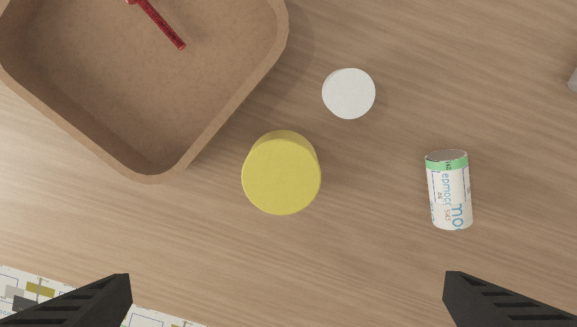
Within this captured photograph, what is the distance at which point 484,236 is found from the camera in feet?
0.828

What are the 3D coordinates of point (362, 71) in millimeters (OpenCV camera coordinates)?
(44, -55, 199)

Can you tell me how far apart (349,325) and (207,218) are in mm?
148

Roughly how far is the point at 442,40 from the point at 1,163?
0.321 m

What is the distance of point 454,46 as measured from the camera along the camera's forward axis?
21.6 cm

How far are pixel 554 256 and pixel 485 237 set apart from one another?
0.191 feet

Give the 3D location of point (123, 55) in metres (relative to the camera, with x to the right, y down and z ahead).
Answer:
(-0.108, -0.071, 0.217)

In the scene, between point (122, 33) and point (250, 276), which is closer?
point (122, 33)

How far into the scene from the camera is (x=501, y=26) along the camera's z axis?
213 mm

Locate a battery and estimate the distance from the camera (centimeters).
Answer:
(449, 189), 21.6 centimeters

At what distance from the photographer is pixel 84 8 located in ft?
0.688

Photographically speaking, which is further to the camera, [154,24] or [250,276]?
[250,276]

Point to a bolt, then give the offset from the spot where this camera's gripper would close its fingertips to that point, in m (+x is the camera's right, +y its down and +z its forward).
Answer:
(160, 22), offset (-0.078, -0.125, 0.098)

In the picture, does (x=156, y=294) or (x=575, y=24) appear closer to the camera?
(x=575, y=24)

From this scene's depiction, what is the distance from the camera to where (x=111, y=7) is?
0.687 feet

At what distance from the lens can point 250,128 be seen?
0.232 metres

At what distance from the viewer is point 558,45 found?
215 mm

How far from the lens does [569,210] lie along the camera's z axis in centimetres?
24.6

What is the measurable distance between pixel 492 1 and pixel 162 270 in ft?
0.987

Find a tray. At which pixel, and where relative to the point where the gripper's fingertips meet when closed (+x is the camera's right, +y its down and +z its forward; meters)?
[140, 73], offset (-0.098, -0.099, 0.116)

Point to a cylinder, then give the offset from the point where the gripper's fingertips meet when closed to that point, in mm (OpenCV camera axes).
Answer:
(348, 92), offset (37, -82, 98)
